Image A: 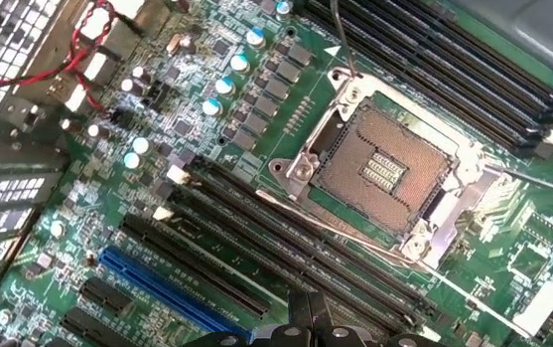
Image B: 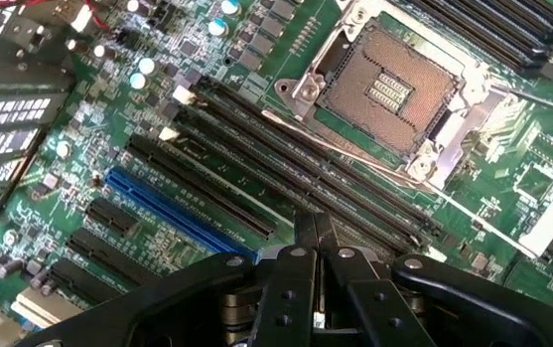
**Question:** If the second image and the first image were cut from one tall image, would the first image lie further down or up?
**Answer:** up

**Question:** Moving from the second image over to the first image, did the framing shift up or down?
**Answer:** up

